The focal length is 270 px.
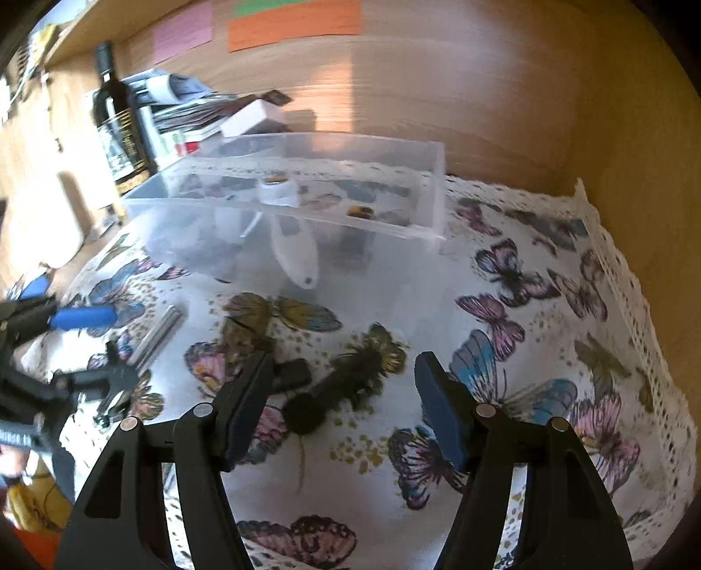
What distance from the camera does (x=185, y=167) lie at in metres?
0.229

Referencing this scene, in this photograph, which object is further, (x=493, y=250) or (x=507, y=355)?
(x=493, y=250)

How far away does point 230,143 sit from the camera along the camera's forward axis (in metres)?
0.267

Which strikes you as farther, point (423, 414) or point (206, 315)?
point (206, 315)

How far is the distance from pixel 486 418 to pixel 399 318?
96mm

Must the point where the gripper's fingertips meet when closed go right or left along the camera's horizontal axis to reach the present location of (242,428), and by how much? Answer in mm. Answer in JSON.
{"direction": "left", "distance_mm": 32}

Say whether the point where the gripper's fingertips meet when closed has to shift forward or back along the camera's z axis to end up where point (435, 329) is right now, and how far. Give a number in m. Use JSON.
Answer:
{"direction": "forward", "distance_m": 0.032}

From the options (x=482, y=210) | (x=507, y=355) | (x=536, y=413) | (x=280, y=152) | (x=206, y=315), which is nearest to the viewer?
(x=536, y=413)

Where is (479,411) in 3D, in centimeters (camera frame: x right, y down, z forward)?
(4.2, 3.7, 7.0)

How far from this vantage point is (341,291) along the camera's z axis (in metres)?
0.159

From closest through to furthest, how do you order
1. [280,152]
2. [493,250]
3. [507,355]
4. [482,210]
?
[507,355] < [493,250] < [482,210] < [280,152]

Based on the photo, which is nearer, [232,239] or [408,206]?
[232,239]

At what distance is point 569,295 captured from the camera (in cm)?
17.3

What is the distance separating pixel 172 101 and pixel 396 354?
0.414 meters

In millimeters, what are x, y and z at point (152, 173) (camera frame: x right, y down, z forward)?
(-270, -166, 284)

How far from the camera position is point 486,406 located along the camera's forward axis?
0.235 feet

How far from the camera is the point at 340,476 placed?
0.345 ft

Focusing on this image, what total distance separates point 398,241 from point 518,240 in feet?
0.606

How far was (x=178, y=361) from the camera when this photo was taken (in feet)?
0.483

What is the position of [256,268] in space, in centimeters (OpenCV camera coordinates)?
(-5.7, -1.5, 17.0)

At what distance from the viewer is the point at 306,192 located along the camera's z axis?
0.290 meters

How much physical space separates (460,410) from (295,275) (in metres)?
0.120

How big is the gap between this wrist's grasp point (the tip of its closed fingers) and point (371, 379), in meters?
0.022

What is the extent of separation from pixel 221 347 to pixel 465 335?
0.154 m

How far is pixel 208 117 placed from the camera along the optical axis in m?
0.274

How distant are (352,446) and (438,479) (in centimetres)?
4.6

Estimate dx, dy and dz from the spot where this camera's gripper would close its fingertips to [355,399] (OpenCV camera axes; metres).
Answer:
(0.005, 0.020, 0.004)
